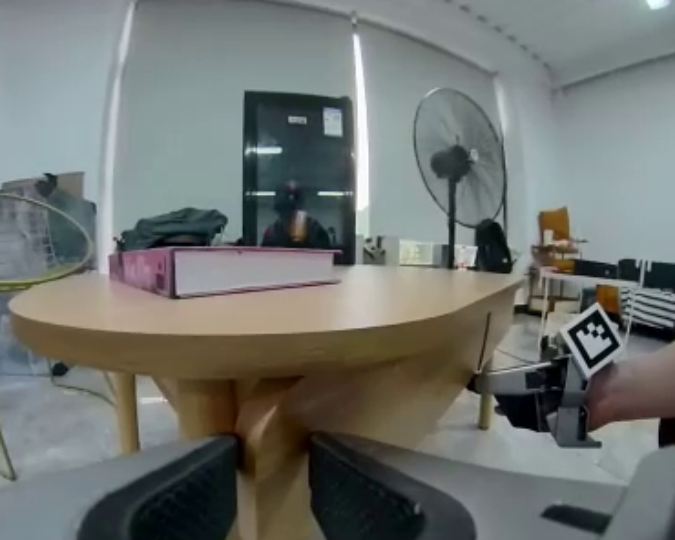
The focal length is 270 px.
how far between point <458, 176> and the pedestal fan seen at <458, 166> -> 0.05 m.
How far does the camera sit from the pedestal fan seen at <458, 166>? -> 1.53 m.
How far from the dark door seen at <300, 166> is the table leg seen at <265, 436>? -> 0.93 m.
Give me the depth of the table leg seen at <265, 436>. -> 0.09 m.
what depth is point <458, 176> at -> 1.56 m.
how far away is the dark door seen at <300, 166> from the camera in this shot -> 0.91 m.
